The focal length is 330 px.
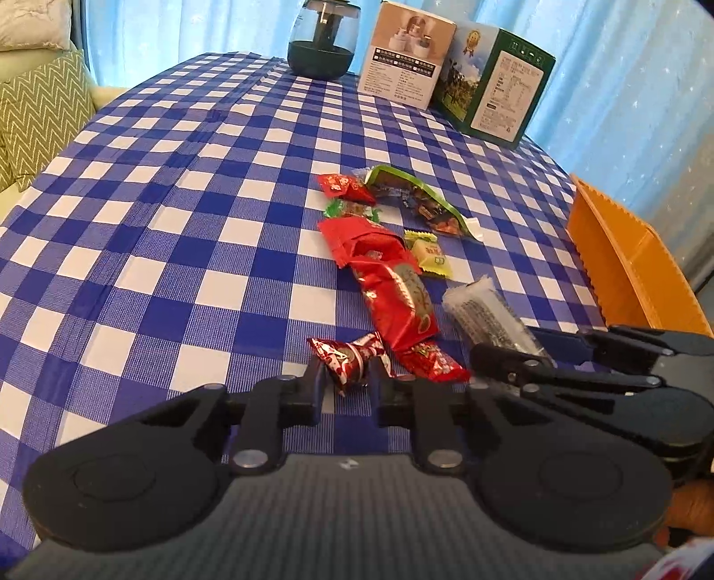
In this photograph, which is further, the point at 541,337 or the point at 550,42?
the point at 550,42

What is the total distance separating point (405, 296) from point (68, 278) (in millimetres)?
214

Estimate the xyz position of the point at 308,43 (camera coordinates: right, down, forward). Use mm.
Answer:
(-74, -442, 499)

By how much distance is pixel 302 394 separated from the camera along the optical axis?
3.91 inches

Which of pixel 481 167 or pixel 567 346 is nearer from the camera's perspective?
pixel 567 346

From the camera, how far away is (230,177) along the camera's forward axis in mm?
264

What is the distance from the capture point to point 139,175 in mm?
239

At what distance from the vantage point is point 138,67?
819 mm

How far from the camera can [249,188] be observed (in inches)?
10.28

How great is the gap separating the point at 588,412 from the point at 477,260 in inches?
7.71

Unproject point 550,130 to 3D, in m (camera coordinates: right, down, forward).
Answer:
(0.569, -0.430, 0.743)

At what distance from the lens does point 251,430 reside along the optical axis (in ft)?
0.230

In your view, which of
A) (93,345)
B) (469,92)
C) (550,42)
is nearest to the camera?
(93,345)

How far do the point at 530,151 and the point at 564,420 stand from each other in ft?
2.164

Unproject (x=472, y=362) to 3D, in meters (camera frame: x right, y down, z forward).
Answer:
(0.070, 0.045, 0.175)

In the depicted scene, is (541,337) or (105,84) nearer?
(541,337)

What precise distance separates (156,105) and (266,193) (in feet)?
0.805

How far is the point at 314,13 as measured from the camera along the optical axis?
0.450m

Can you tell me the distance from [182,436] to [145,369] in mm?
107

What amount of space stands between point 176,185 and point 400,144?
0.270 metres

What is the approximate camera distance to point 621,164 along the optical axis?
2.229 ft

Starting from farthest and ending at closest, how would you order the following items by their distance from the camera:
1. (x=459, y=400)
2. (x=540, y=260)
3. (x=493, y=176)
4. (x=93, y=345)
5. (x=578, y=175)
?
1. (x=578, y=175)
2. (x=493, y=176)
3. (x=540, y=260)
4. (x=93, y=345)
5. (x=459, y=400)

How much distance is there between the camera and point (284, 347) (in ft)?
0.579
